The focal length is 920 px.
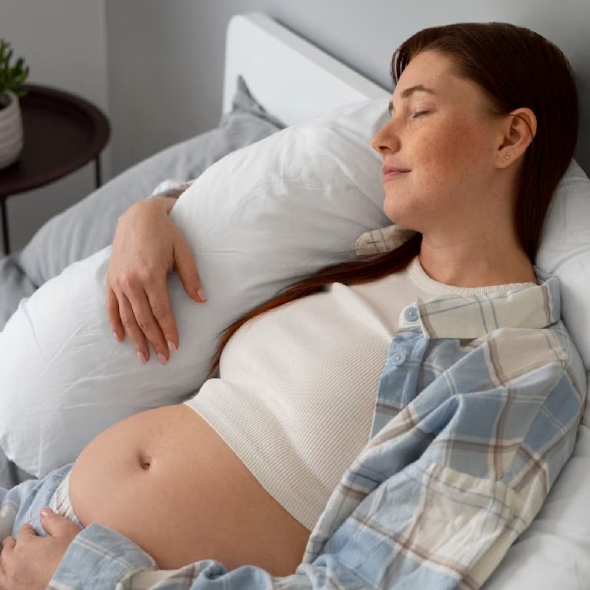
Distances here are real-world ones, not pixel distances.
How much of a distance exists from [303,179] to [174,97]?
3.61 ft

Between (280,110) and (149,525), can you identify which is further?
(280,110)

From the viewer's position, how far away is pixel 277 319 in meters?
1.29

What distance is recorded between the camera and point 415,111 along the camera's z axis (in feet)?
3.99

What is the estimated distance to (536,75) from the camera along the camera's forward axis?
3.97ft

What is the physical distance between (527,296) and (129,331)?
1.82 feet

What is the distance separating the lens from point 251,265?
134 cm

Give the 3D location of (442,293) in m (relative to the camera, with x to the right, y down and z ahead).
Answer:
(0.20, 0.00, 1.25)

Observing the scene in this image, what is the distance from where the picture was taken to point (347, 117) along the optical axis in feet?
4.59

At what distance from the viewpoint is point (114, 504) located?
1.18m

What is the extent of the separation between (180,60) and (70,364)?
3.78 ft

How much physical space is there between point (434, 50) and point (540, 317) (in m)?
0.38

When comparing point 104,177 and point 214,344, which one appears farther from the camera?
point 104,177

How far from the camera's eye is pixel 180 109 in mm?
2344

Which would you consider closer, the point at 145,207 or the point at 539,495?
the point at 539,495

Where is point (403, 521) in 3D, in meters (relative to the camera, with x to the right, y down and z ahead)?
(0.12, 0.26, 1.05)

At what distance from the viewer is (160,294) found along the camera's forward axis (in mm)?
1305

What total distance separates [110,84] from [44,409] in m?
1.44

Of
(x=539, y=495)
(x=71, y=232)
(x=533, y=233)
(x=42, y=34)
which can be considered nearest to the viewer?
(x=539, y=495)

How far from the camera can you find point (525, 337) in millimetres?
1133

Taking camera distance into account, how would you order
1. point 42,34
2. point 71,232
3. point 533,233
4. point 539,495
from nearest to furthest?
1. point 539,495
2. point 533,233
3. point 71,232
4. point 42,34

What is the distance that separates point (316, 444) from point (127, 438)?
27 cm

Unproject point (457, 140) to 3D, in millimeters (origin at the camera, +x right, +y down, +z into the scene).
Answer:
(208, -198, 1178)
